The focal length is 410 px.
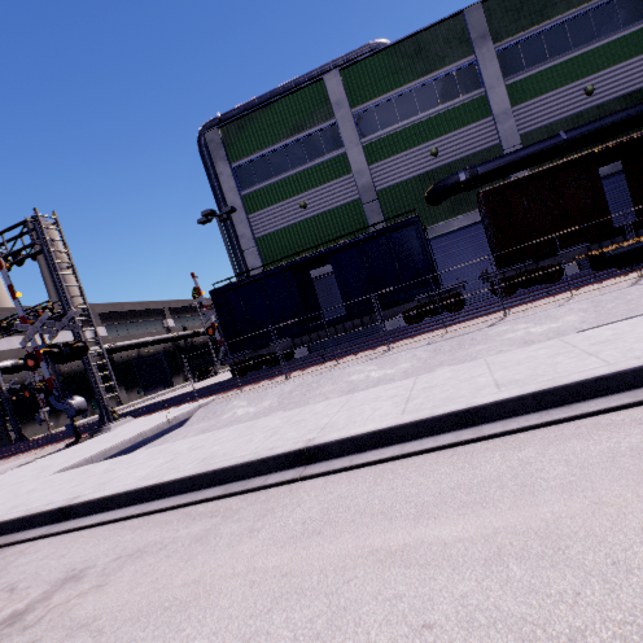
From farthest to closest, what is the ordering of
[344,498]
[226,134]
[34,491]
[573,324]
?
[226,134] > [573,324] > [34,491] > [344,498]

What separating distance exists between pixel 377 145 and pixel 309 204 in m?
5.13

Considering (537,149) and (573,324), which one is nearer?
(573,324)

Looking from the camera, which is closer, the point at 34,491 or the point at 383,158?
the point at 34,491

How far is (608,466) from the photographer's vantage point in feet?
9.54

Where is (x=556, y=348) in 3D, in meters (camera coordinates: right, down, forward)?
(3.65, 0.41, 6.09)

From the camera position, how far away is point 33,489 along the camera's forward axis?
360 inches

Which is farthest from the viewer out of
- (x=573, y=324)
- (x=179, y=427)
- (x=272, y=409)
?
(x=179, y=427)

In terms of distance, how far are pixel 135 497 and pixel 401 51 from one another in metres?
25.2

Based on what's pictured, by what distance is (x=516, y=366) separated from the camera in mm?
5794

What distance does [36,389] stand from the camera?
33.3m

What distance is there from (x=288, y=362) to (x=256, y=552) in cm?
2015

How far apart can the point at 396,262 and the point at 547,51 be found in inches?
550

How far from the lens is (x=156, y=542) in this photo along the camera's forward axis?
4.53 m

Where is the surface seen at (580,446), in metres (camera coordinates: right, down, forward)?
(2.24, 1.08, 3.35)

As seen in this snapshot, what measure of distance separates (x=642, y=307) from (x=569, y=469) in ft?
27.9

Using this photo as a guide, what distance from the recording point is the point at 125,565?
4.20 m

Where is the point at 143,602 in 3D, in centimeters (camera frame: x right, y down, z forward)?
(-141, 225, 336)

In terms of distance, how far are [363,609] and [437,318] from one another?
57.3 ft

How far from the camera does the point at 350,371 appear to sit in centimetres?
1328

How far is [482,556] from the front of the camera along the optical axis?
242cm

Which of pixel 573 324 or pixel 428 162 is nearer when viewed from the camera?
pixel 573 324

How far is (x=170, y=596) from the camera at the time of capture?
3288 mm
